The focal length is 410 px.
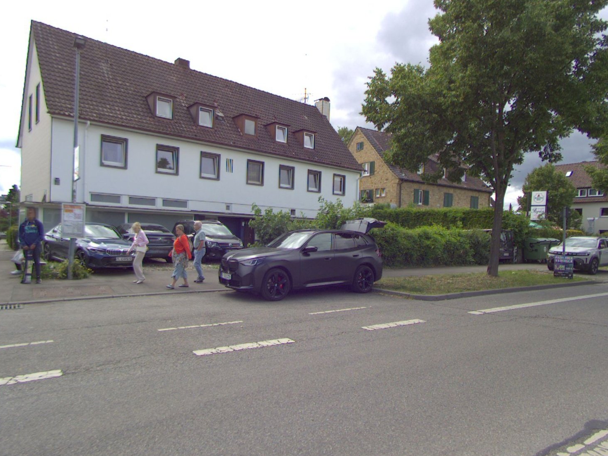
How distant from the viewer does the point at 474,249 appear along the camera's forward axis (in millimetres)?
21827

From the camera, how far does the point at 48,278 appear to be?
32.9ft

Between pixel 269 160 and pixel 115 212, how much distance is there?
399 inches

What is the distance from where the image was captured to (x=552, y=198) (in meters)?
57.7

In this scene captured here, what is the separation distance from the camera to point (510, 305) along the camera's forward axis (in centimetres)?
920

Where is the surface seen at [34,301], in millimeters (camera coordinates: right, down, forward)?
(-5544, 1445, 8065)

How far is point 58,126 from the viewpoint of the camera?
57.9 ft

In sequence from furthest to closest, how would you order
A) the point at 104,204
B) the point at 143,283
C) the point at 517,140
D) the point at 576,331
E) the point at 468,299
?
the point at 104,204 → the point at 517,140 → the point at 143,283 → the point at 468,299 → the point at 576,331

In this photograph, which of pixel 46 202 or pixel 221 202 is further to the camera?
pixel 221 202

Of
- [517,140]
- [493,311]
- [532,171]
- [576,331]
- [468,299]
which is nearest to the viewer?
[576,331]

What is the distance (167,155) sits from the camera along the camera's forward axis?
923 inches

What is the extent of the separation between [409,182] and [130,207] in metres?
27.8

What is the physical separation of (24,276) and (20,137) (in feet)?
62.5

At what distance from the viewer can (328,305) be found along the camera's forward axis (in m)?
8.62

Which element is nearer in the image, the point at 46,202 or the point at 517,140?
the point at 517,140

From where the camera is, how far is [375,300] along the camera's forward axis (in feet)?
30.3

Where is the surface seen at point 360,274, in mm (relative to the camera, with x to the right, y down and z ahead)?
(1516, 1227, 11243)

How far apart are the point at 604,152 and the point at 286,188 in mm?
19271

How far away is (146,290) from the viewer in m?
9.67

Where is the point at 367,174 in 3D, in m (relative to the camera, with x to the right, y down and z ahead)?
(6.32, -5.15, 41.76)

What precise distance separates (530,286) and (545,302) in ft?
11.4

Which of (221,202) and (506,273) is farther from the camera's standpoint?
(221,202)

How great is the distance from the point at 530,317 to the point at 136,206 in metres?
16.8
